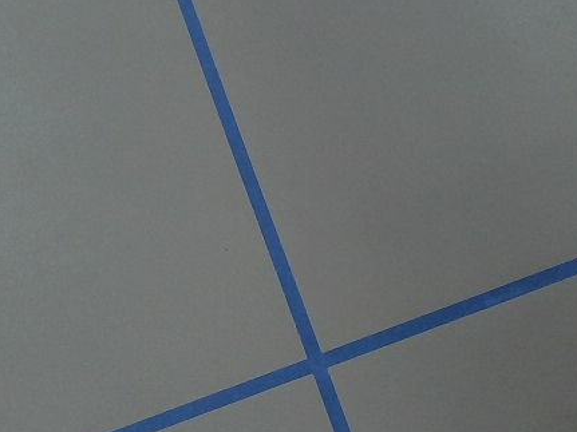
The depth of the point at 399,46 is 0.445 metres.
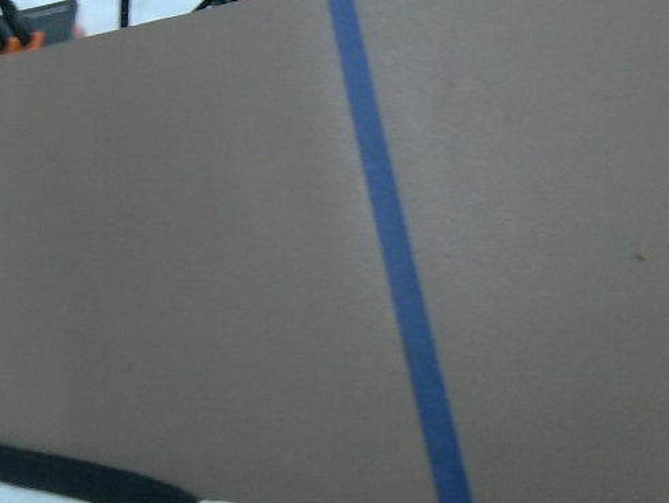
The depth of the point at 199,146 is 0.237 metres.
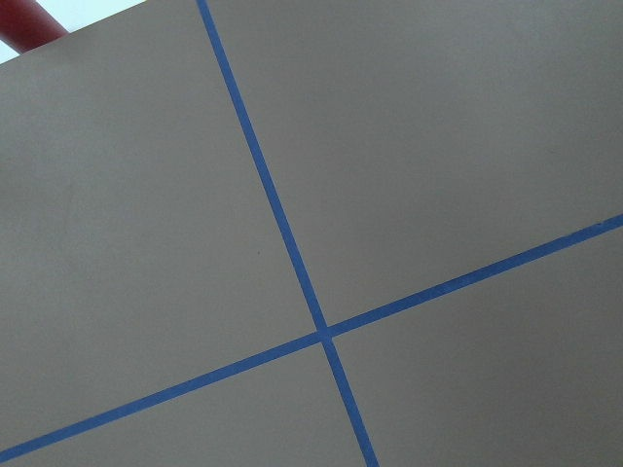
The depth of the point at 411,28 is 0.457 metres.
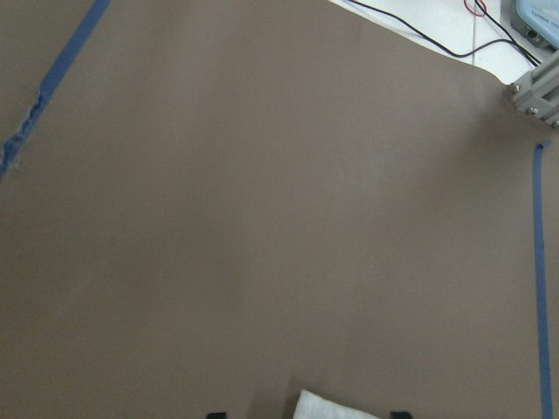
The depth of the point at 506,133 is 0.387 metres.
